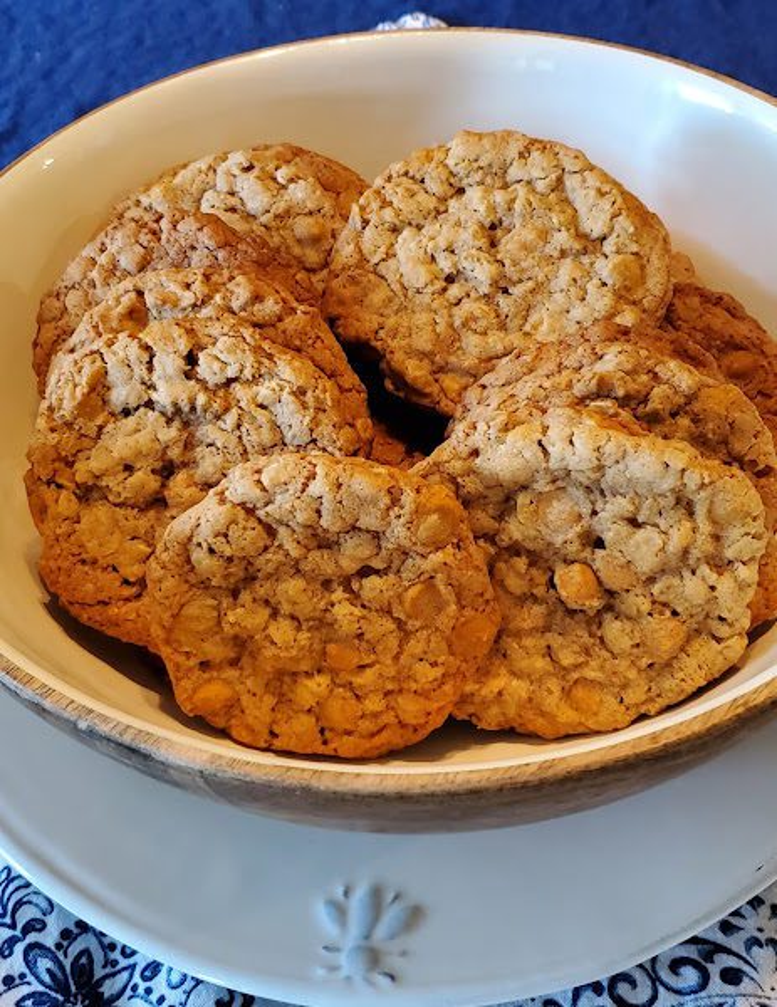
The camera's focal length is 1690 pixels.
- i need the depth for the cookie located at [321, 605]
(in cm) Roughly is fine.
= 38
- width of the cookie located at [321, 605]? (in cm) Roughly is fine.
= 8
